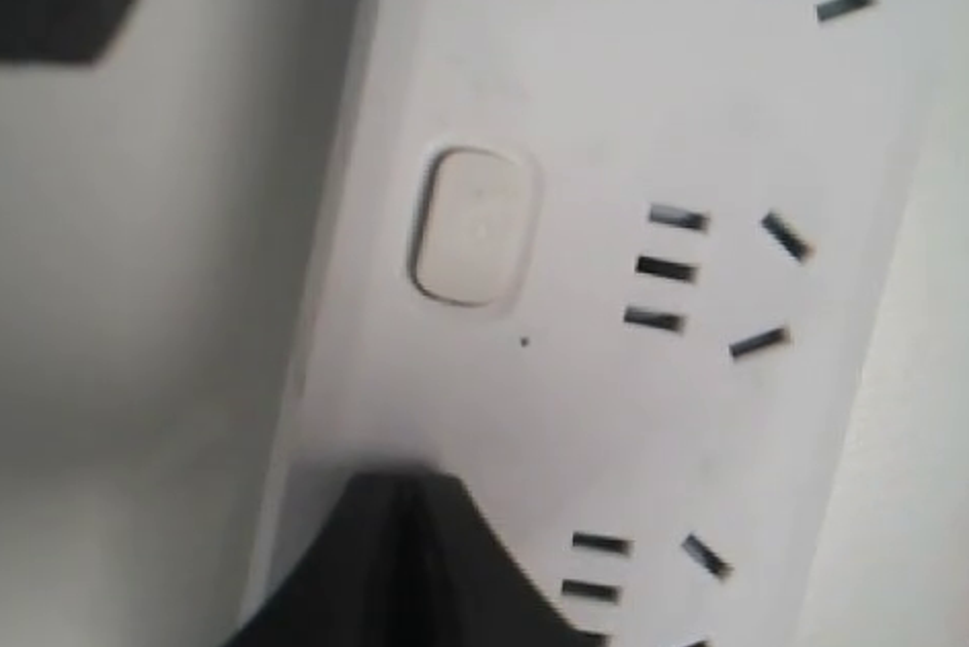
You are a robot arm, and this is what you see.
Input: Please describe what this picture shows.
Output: The picture shows a close, slightly blurry view of a white power strip with several dark socket slots and a rounded rectangular button, with dark gripper parts visible at the edges.
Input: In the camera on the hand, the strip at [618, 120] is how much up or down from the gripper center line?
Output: up 5.3 cm
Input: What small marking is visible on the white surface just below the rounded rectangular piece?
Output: A small dark dot
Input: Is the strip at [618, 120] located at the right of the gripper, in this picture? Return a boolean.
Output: true
